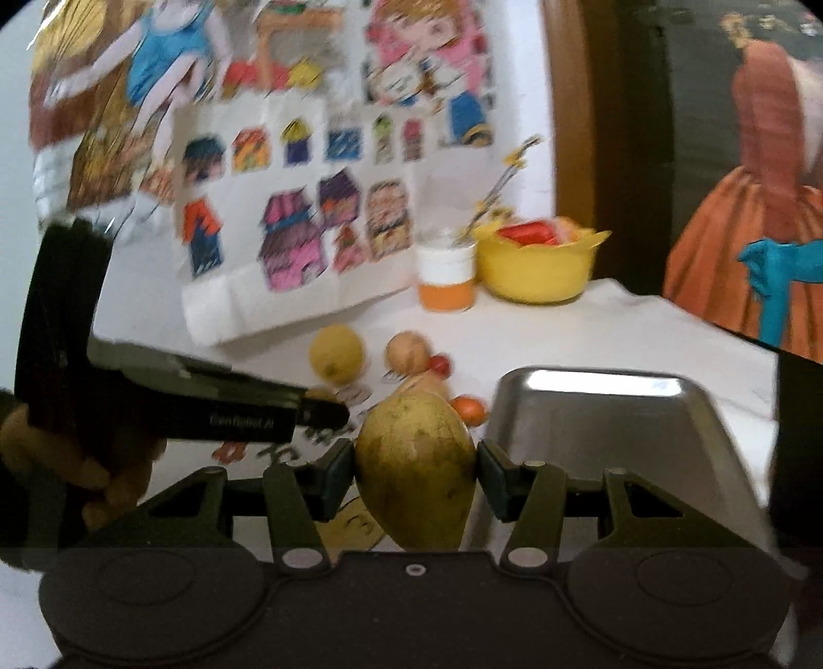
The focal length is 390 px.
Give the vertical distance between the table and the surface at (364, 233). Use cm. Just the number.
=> 12.1
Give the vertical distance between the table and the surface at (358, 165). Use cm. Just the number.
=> 20.7
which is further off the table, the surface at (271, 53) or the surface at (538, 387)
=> surface at (271, 53)
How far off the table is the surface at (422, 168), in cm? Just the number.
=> 19.6
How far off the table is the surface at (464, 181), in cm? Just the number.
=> 17.2
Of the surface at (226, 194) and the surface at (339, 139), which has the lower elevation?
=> surface at (226, 194)
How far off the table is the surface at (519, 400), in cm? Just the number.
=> 0.0
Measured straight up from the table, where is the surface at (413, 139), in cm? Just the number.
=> 23.9
